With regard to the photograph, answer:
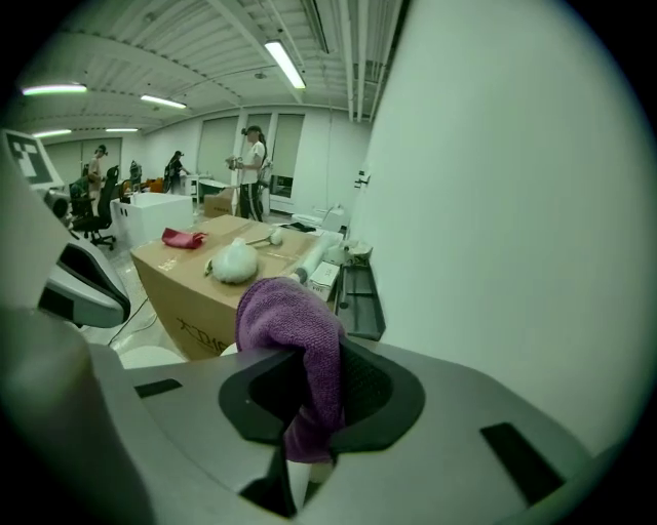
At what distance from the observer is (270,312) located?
95 mm

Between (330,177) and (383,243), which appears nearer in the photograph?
(383,243)

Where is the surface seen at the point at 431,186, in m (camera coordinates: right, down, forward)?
(0.177, -0.119, 0.216)

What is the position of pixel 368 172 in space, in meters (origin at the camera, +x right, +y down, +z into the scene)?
(0.369, -0.741, 1.235)

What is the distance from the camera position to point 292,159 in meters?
3.31

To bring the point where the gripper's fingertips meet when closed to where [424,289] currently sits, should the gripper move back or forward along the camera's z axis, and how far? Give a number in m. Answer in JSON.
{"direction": "forward", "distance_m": 0.080}

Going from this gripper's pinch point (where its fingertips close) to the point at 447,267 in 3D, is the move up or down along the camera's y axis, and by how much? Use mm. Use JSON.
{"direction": "up", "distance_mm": 42}

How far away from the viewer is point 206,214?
268.3cm

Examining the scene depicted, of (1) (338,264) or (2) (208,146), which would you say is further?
(2) (208,146)

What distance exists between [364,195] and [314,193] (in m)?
2.42

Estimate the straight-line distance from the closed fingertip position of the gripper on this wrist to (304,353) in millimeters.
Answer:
29

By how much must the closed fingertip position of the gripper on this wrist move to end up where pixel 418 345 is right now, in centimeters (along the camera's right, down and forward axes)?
(12.1, 5.6, 5.3)

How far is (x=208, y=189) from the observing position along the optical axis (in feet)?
10.55

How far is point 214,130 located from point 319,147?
3191 millimetres

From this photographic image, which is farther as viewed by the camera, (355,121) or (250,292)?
(355,121)

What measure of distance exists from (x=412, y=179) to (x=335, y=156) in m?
3.46

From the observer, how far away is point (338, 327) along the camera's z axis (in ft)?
0.32

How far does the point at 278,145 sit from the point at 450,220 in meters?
4.30

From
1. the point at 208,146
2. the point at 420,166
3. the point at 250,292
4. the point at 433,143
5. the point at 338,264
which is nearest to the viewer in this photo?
the point at 250,292

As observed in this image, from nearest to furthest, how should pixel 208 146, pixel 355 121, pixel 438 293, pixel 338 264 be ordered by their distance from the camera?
pixel 438 293, pixel 338 264, pixel 355 121, pixel 208 146

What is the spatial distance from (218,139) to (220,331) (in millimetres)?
5156

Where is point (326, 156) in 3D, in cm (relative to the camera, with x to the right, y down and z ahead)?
(2.5, -226.8, 311.9)

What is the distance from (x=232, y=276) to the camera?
0.35 m

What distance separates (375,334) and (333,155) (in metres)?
3.71

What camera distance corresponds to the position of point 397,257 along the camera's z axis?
307 mm

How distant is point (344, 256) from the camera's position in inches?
21.51

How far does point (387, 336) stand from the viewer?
0.25 metres
